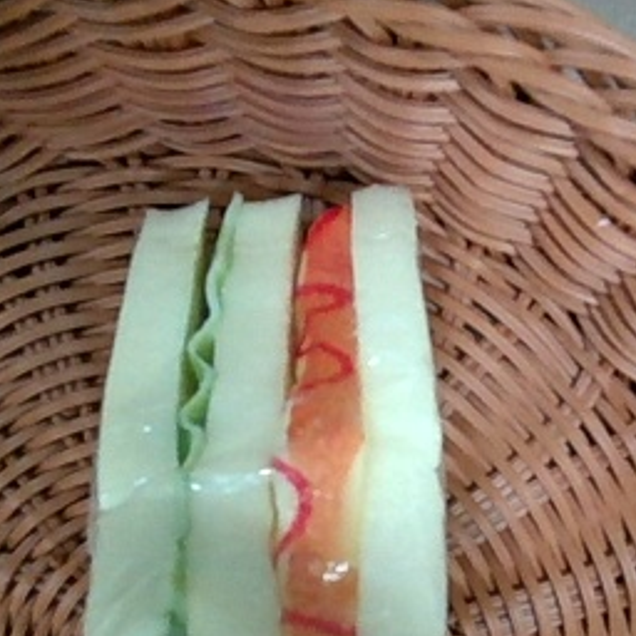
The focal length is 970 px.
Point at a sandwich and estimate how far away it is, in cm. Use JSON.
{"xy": [264, 607], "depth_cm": 12.1}
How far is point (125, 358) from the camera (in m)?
0.149
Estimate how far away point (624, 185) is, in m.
0.149
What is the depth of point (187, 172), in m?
0.185
